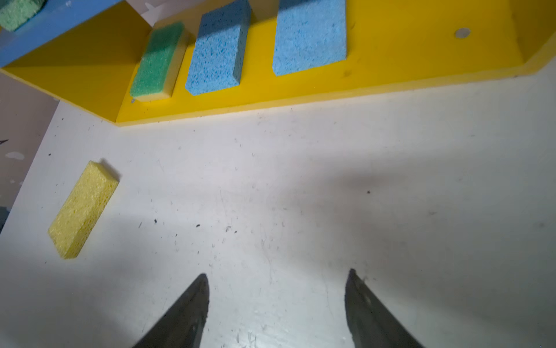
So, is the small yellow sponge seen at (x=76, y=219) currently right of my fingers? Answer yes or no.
no
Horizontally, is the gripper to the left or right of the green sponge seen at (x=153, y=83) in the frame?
right
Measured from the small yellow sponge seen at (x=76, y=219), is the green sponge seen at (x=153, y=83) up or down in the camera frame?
up
